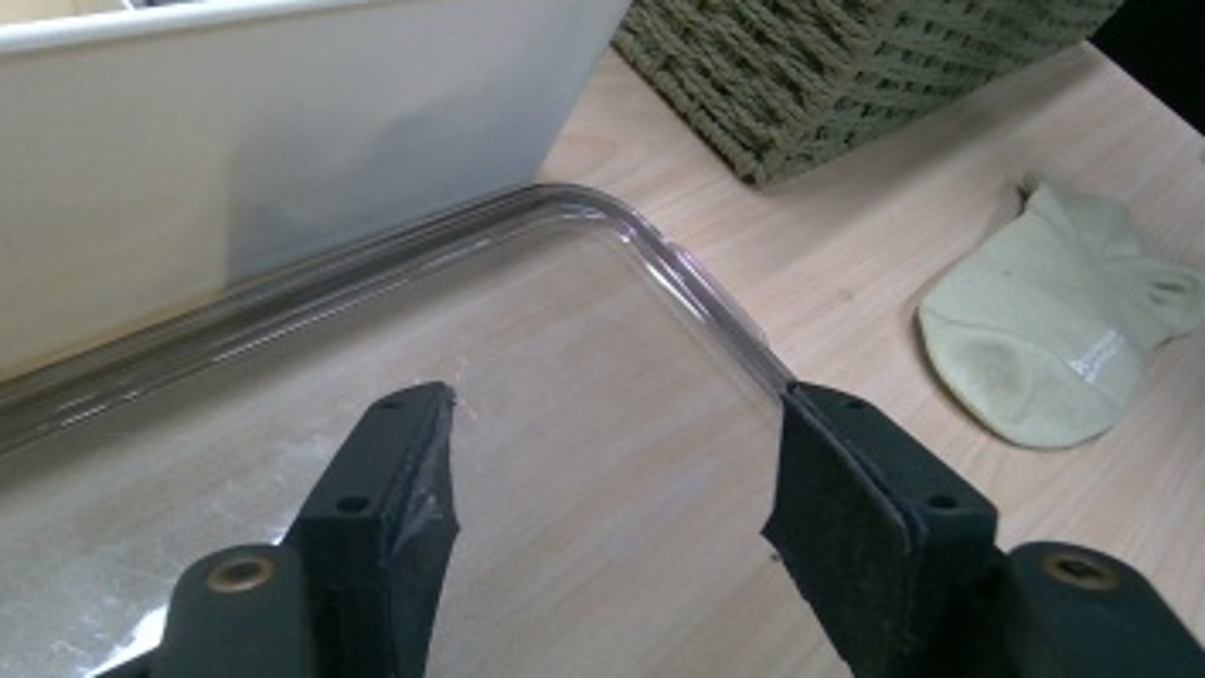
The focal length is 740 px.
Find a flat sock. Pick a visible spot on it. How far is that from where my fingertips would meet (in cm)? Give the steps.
Where the fingertips would meet: pixel (609, 440), depth ≈ 11.4 cm
Flat sock: pixel (1056, 325), depth ≈ 28.1 cm
Ahead = object depth - fingertip depth = 28.1 - 11.4 = 16.7 cm
Right of the fingertips ≈ 18.6 cm
Down from the fingertips ≈ -3.3 cm
Straight-line distance = √(ahead² + right² + down²) = √(16.7² + 18.6² + (-3.3)²) = 25.2 cm
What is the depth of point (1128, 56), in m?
0.525
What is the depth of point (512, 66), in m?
0.163
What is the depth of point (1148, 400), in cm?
28.4
